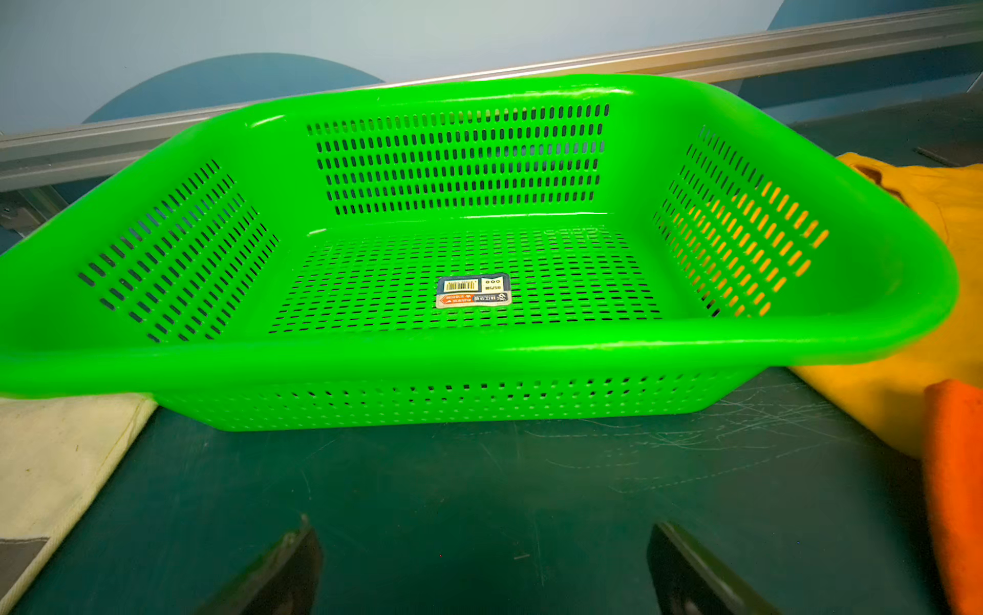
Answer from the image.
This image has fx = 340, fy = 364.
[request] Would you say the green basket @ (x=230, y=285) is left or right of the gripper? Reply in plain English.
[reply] With respect to the fingers, the green basket @ (x=230, y=285) is located on the left.
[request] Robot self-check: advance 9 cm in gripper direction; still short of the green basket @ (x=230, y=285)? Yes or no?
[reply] yes
